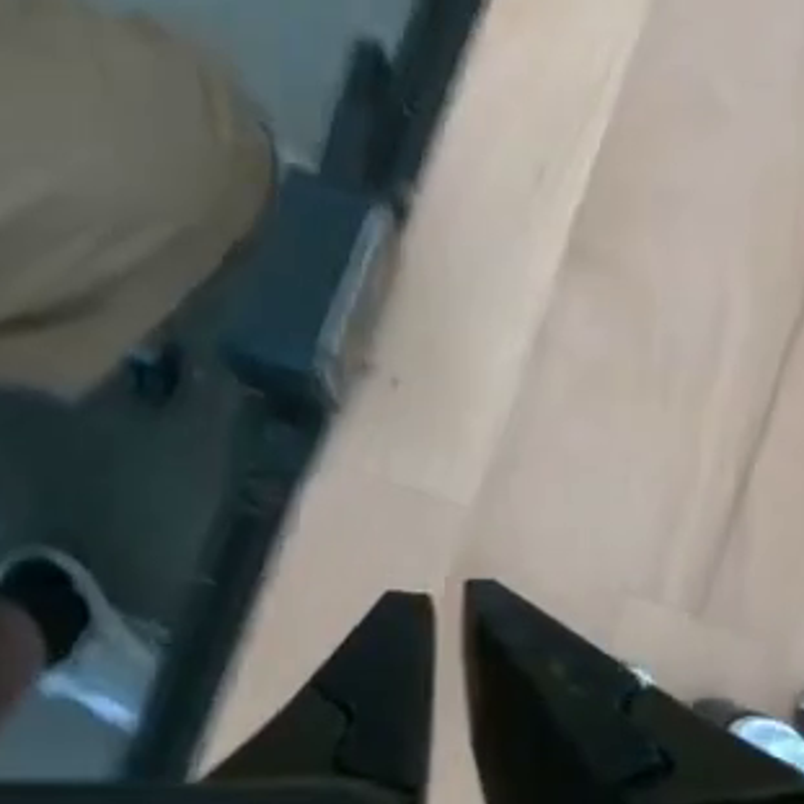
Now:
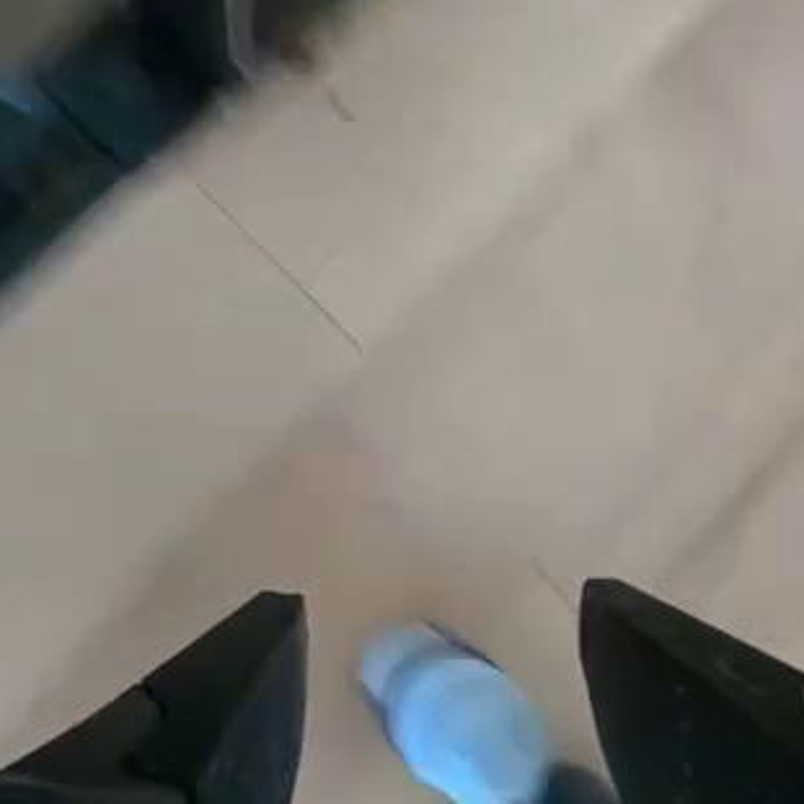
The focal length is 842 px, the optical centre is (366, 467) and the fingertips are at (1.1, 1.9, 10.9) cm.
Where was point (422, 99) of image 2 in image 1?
[439, 354]
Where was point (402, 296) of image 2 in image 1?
[476, 467]
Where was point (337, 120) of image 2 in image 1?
[399, 389]
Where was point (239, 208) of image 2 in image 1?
[365, 467]
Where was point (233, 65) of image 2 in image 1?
[329, 397]
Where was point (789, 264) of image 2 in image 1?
[700, 335]
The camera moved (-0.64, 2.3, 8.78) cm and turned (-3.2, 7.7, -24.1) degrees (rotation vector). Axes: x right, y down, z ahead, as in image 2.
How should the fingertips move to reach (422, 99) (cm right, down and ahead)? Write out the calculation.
Same point in image 1: (439, 354)
Lens distortion: small
With the camera's turn undone = (439, 354) rotated by (3.2, -7.7, 24.1) degrees = (379, 324)
Disparity in y = 324 - 99 = 225 px
Pixels from centre = 324 - 467 = -143 px
Depth = (focal length * move down - pixels from centre * move ahead) / disparity = (842 * 2.3 - (-143) * 8.78) / 225 = (1936.6 - (-1255.54)) / 225 = 3192.14 / 225 = 14.2 cm
Right of the camera = (x - centre x) * depth / focal length = (422 - 366) * 14.2 / 842 = 0.9 cm
Down from the camera = (y - centre y) * depth / focal length = (99 - 467) * 14.2 / 842 = -6.2 cm
Offset = (right, down, depth) - fingertips = (0.9, -6.2, 14.2) - (1.1, 1.9, 10.9) = (-0.2, -8.1, 3.3) cm
Between the fingers? no
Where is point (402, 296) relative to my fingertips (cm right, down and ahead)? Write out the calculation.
Same point in image 1: (476, 467)
Lens distortion: small
With the camera's turn undone = (476, 467) rotated by (3.2, -7.7, 24.1) degrees = (366, 443)
Disparity in y = 443 - 296 = 147 px
Pixels from centre = 443 - 467 = -24 px
Depth = (focal length * move down - pixels from centre * move ahead) / disparity = (842 * 2.3 - (-24) * 8.78) / 147 = (1936.6 - (-210.72)) / 147 = 2147.32 / 147 = 14.6 cm
Right of the camera = (x - centre x) * depth / focal length = (402 - 366) * 14.6 / 842 = 0.6 cm
Down from the camera = (y - centre y) * depth / focal length = (296 - 467) * 14.6 / 842 = -3.0 cm
Offset = (right, down, depth) - fingertips = (0.6, -3.0, 14.6) - (1.1, 1.9, 10.9) = (-0.5, -4.9, 3.7) cm
Between the fingers? no
